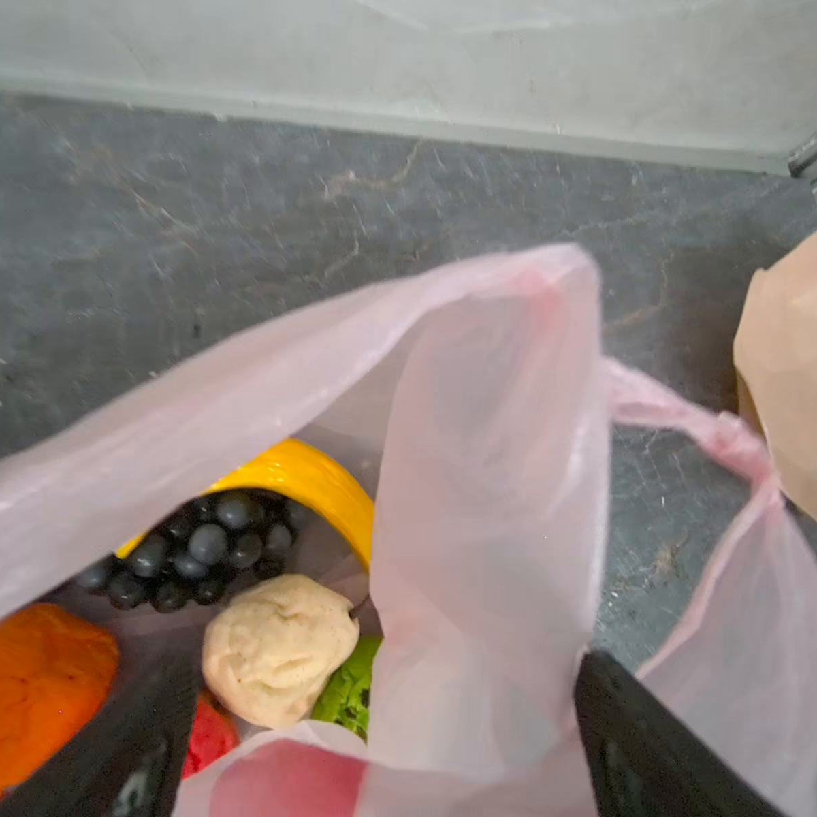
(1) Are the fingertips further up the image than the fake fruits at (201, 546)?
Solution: no
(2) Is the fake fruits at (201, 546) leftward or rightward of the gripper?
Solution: left
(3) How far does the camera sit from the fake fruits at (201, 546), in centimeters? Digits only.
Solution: 21.8
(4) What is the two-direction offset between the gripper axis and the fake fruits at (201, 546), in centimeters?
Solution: left: 8.7; down: 6.5
